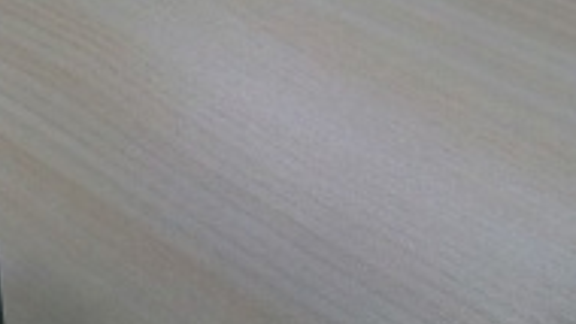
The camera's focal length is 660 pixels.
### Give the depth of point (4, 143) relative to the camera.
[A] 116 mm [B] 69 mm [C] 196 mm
[A] 116 mm

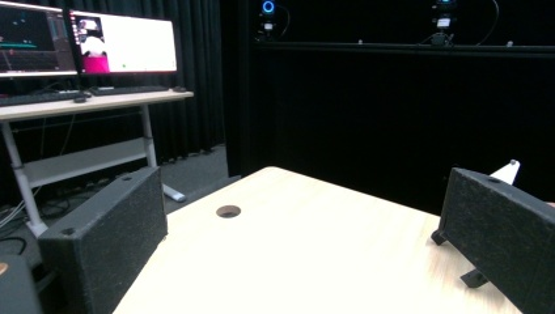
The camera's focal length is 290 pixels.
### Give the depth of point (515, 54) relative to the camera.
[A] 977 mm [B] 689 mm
[A] 977 mm

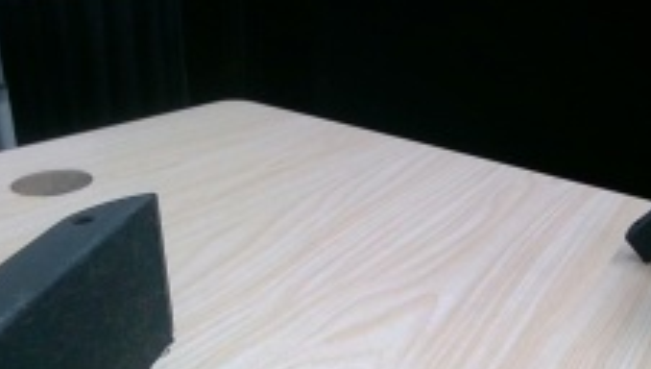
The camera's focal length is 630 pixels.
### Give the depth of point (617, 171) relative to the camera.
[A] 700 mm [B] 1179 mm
[B] 1179 mm

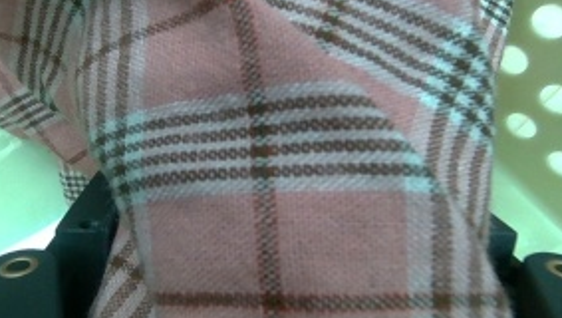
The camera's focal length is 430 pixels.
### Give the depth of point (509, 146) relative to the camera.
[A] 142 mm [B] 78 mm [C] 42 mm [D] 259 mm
[A] 142 mm

